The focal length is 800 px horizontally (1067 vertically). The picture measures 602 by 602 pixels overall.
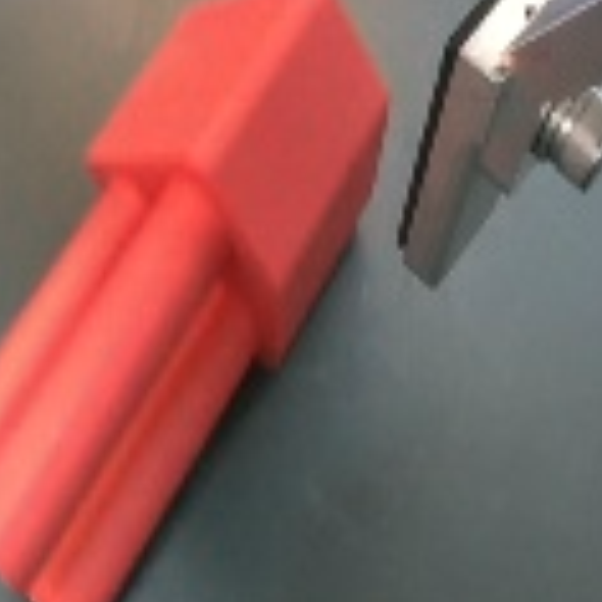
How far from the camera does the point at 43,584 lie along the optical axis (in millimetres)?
150

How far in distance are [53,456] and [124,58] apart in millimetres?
107

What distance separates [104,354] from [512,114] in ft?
0.241

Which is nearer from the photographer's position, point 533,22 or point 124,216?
point 533,22

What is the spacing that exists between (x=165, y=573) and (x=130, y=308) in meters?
0.050

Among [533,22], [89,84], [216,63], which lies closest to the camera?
[533,22]

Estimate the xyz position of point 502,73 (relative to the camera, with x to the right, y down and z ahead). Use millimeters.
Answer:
(27, -23, 110)

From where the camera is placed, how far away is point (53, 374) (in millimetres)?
138

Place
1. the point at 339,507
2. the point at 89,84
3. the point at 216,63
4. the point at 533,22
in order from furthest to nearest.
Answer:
the point at 89,84 → the point at 339,507 → the point at 216,63 → the point at 533,22

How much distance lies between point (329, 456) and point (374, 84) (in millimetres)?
62

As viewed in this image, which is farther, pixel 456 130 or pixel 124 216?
pixel 124 216

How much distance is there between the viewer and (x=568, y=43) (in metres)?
0.103

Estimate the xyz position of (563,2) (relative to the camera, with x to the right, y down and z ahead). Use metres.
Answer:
(0.034, -0.029, 0.104)

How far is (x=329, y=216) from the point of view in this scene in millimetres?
161

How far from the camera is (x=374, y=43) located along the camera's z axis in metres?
0.222

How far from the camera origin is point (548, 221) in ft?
0.680

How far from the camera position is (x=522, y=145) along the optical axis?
0.377 ft

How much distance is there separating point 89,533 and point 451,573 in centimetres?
7.5

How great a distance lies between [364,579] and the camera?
0.173m

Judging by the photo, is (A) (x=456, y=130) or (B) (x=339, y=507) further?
(B) (x=339, y=507)

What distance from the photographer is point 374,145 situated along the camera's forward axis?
0.169 meters

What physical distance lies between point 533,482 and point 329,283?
0.182 ft

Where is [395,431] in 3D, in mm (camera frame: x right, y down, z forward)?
(20, 21, 185)
